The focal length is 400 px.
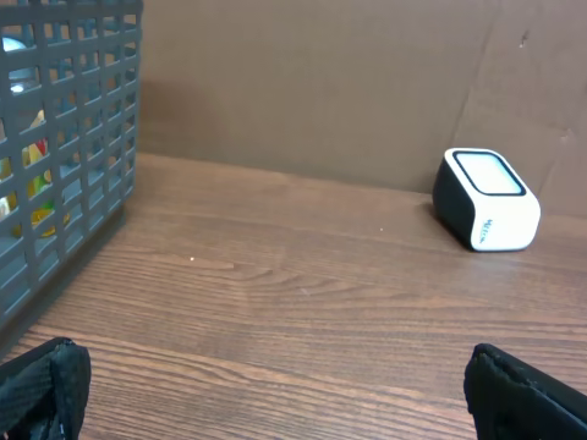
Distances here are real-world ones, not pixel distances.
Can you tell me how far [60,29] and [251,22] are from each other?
1.151ft

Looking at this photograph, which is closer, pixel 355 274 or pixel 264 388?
pixel 264 388

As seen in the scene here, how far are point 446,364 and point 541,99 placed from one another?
0.41m

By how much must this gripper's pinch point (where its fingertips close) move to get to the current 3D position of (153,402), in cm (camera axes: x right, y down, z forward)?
(-8.9, 8.9, 16.7)

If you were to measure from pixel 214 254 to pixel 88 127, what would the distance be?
174 mm

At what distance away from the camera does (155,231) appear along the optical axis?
1.449ft

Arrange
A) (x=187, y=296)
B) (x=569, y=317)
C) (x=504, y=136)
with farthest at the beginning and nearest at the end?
(x=504, y=136) → (x=569, y=317) → (x=187, y=296)

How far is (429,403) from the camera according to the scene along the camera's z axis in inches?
11.46

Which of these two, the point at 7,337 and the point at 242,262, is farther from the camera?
the point at 242,262

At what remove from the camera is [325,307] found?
36.9cm

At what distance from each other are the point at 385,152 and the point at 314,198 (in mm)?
139

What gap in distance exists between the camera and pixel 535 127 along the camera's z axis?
0.56 meters

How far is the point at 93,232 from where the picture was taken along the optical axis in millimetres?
352

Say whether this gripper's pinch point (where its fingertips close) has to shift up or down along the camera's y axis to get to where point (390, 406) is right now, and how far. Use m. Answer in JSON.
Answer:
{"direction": "down", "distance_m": 0.099}

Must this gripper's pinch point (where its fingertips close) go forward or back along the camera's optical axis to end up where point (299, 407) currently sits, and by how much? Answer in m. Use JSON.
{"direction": "forward", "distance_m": 0.179}

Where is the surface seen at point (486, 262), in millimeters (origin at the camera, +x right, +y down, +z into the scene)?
(222, 49, 469)

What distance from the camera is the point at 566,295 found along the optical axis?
17.01 inches

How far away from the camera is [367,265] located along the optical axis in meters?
0.43

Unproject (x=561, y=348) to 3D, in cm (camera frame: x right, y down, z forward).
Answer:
(23.6, 11.4, 35.9)

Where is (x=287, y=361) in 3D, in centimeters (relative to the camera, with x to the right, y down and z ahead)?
(-0.5, 11.0, 30.8)

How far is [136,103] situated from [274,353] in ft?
0.90

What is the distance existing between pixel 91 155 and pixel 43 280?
10.9 centimetres

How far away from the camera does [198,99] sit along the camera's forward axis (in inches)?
23.95

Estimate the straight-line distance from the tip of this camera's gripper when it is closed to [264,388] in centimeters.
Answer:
20.9

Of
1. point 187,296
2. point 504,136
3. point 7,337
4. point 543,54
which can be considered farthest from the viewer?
point 504,136

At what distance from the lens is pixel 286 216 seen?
50.6cm

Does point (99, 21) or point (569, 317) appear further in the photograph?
point (569, 317)
